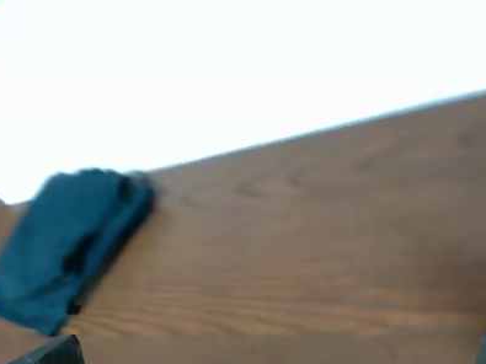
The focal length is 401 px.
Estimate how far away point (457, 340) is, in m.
0.36
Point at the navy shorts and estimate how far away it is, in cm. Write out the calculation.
Pixel: (66, 251)
Endpoints: (6, 319), (115, 172)
Size in pixels = sqrt((115 - 6)^2 + (319 - 172)^2) = 183 px
Physical size: about 30.5 cm
Distance from the camera = focal length * physical size / size in pixels = 401 * 30.5 / 183 = 66.8 cm
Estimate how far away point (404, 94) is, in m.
0.56
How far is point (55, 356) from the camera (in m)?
0.09
